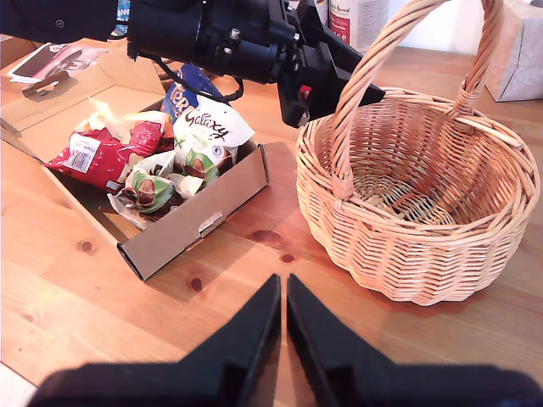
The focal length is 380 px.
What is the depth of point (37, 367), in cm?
37.0
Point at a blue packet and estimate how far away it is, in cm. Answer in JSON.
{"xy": [180, 97], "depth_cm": 51.1}
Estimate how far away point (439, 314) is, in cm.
36.0
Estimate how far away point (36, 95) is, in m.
0.711
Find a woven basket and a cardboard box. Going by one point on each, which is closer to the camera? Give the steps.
Woven basket: at (419, 188), depth ≈ 45.4 cm
Cardboard box: at (38, 123), depth ≈ 67.6 cm
Comparison: 45.4 < 67.6
Closer to the camera: woven basket
